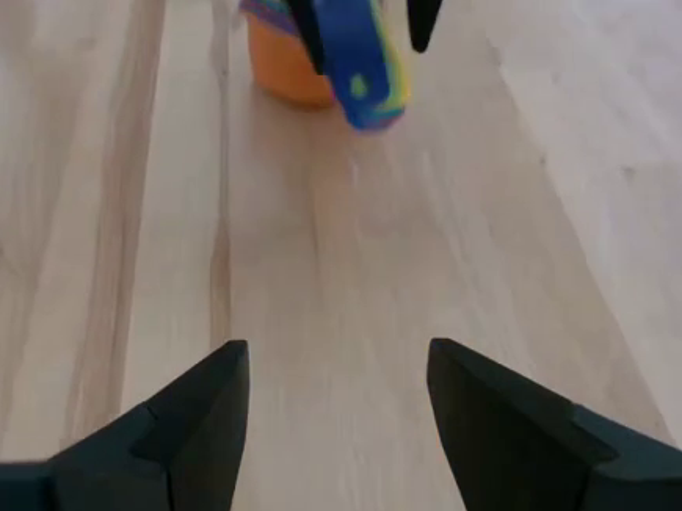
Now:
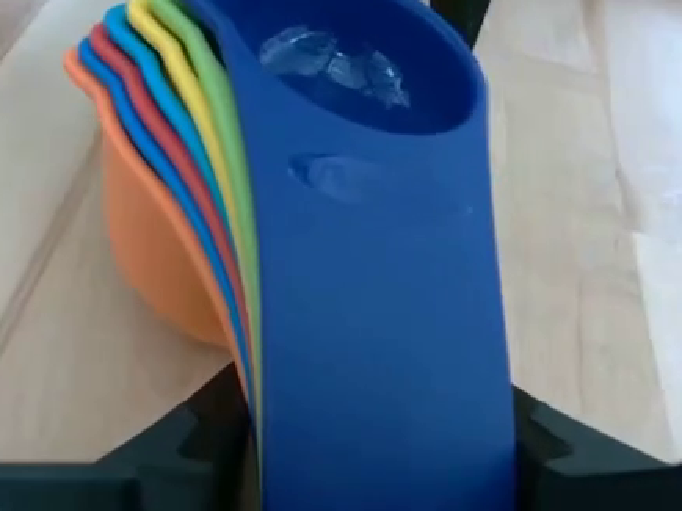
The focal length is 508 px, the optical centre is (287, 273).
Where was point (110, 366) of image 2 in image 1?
[275, 169]
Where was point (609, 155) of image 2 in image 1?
[478, 35]
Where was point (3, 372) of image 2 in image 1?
[233, 180]
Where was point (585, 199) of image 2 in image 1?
[469, 58]
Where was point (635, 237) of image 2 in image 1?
[499, 68]
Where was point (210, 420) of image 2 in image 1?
on the gripper
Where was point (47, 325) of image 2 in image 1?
[241, 162]
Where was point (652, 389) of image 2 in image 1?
[519, 127]
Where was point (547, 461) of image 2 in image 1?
on the gripper
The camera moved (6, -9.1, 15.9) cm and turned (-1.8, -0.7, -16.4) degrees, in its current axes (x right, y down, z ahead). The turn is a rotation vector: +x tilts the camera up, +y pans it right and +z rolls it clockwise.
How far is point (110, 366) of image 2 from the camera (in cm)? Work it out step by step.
Match in image 1: (275, 169)
Lens distortion: small
Without the rotation = (275, 169) rotated by (1.8, 0.7, 16.4) degrees = (313, 154)
Parallax in y = 154 - 366 = -212 px
Pixels from centre = 154 - 273 = -119 px
Depth = (focal length * move down - pixels from centre * move ahead) / parallax = (508 * (-9.1) - (-119) * 15.9) / (-212) = (-4622.8 - (-1892.1)) / (-212) = -2730.7 / (-212) = 12.9 cm
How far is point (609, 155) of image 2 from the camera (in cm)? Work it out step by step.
Match in image 1: (478, 35)
Lens distortion: small
Without the rotation = (478, 35) rotated by (1.8, 0.7, 16.4) degrees = (551, 80)
Parallax in y = 80 - 155 = -75 px
Pixels from centre = 80 - 273 = -193 px
Depth = (focal length * move down - pixels from centre * move ahead) / parallax = (508 * (-9.1) - (-193) * 15.9) / (-75) = (-4622.8 - (-3068.7)) / (-75) = -1554.1 / (-75) = 20.7 cm
